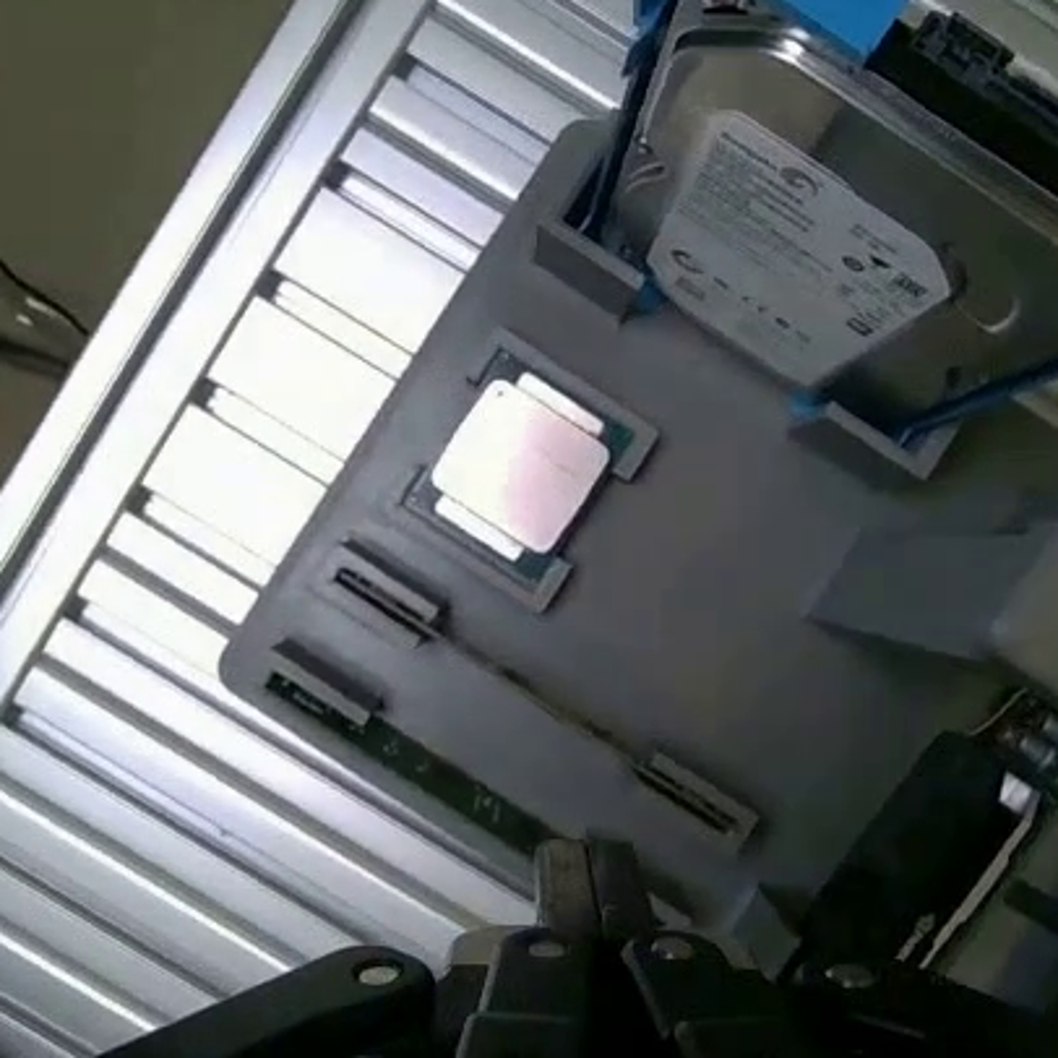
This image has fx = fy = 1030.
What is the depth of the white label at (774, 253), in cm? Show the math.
Physical span ≈ 6.3 cm
Opposite edges: (671, 182), (896, 338)
Span in the image = √((896 - 671)² + (338 - 182)²) = 274 px
Depth = focal length × physical span / span in the image = 1030 × 6.3 / 274 = 23.7 cm
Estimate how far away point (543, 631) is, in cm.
31.5
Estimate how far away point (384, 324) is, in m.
0.321
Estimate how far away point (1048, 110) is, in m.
0.164
